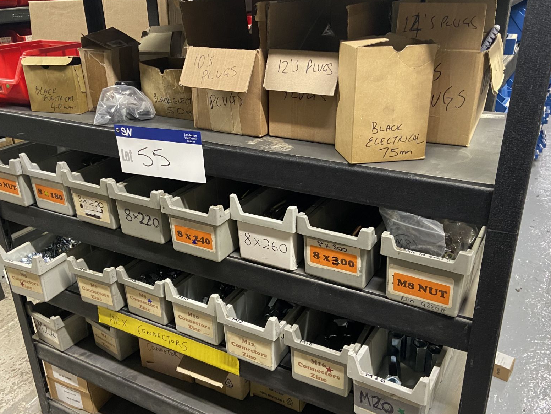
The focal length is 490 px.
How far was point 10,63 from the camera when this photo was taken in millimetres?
1530

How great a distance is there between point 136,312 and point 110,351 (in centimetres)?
32

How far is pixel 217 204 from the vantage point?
52.1 inches

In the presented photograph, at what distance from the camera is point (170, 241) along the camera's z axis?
3.92 ft

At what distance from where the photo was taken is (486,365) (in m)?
0.90

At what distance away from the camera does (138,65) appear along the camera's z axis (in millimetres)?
1315

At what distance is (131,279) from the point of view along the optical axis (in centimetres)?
129

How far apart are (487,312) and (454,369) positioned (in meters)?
0.42

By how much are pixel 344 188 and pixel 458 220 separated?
0.68ft

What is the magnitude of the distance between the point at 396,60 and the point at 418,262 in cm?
35

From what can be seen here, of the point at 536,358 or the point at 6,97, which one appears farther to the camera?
the point at 536,358

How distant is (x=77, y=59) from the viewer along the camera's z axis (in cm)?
125

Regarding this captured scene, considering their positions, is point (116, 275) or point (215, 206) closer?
point (215, 206)

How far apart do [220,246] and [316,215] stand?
23 centimetres

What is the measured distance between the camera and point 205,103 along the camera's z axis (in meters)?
1.07

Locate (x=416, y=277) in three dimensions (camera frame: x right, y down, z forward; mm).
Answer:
(258, 128, 891)

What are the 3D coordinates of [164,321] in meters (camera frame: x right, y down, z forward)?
(-0.30, 0.30, 1.29)

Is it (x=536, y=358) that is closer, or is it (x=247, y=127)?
(x=247, y=127)

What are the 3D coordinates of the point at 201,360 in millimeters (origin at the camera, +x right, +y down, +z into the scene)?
(-193, 400, 1273)

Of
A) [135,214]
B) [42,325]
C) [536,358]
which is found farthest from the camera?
[536,358]

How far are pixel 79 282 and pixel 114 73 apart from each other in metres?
0.58

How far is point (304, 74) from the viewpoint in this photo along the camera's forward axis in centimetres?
92

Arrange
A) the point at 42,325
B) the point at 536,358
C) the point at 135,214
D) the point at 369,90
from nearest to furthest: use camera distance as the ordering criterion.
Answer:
1. the point at 369,90
2. the point at 135,214
3. the point at 42,325
4. the point at 536,358
